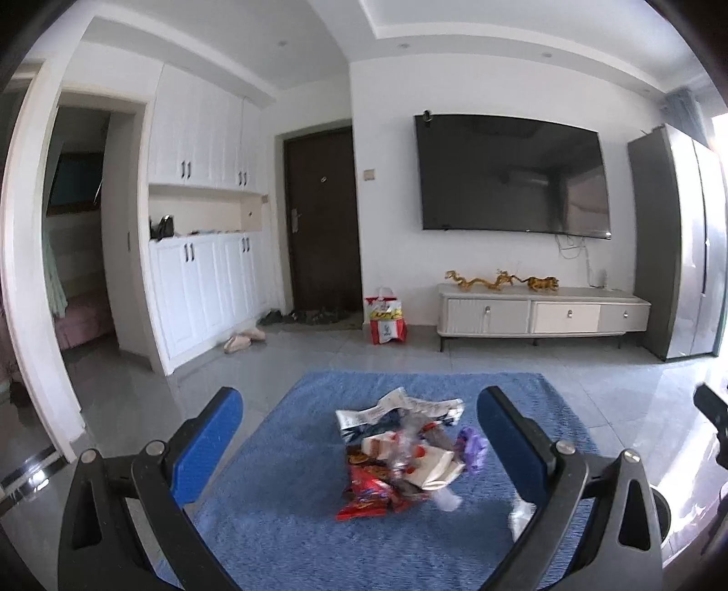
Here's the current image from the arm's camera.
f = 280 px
### I need the depth offset of the white cabinet wall located at <205, 255> relative to the blue rug located at <282, 514>, please.
[A] 1.9 feet
[B] 5.7 feet
[C] 3.3 feet
B

### I need the depth offset of the dark door located at <323, 223> relative to the point at <491, 220>, please.
[A] 3.5 feet
[B] 1.7 feet
A

### I need the depth offset of the point at <260, 248> relative to the point at <441, 201>, please.
[A] 10.2 feet
[B] 3.0 feet
[C] 5.6 feet
B

